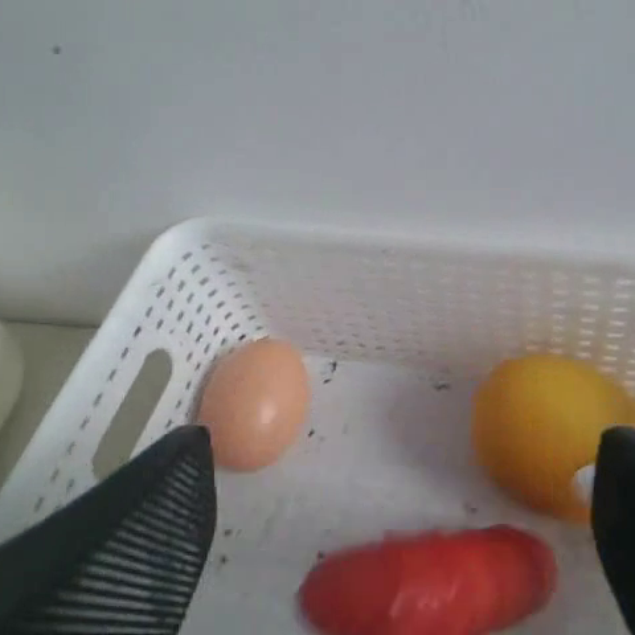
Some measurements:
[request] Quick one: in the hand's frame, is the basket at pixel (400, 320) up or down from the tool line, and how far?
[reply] Down: 31 millimetres
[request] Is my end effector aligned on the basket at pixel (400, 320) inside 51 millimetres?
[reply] Yes
